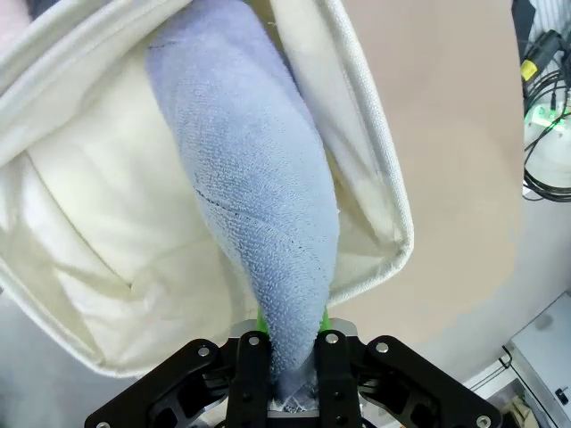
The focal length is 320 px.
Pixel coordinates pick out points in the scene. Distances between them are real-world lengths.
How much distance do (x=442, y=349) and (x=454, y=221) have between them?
257.2 centimetres

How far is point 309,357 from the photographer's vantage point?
10.8cm

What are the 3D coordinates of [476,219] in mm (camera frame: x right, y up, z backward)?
(275, -3, -405)

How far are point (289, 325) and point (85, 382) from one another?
7.742 feet

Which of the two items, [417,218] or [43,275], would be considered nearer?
[43,275]

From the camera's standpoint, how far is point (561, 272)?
2481 mm

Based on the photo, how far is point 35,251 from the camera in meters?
0.23

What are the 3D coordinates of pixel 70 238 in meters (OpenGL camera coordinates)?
(-0.210, -0.021, -0.270)

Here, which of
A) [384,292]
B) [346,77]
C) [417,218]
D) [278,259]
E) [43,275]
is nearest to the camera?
[278,259]

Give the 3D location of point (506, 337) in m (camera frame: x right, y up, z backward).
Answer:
(2.438, -1.317, -2.780)

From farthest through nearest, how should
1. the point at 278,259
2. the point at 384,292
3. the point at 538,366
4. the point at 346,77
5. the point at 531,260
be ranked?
the point at 538,366 → the point at 531,260 → the point at 384,292 → the point at 346,77 → the point at 278,259

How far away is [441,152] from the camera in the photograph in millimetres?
337

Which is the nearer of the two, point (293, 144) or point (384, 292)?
point (293, 144)

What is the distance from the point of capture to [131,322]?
0.27m

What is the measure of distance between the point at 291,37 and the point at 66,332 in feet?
0.92

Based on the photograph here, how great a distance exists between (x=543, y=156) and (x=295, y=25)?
58.3cm

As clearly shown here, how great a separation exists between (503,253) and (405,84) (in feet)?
1.21

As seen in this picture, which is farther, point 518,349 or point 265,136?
point 518,349

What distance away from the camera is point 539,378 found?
236.2cm

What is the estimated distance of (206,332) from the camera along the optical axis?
9.29 inches

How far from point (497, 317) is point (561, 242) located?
0.94 m

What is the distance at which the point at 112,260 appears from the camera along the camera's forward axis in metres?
0.30

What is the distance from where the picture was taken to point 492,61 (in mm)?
289
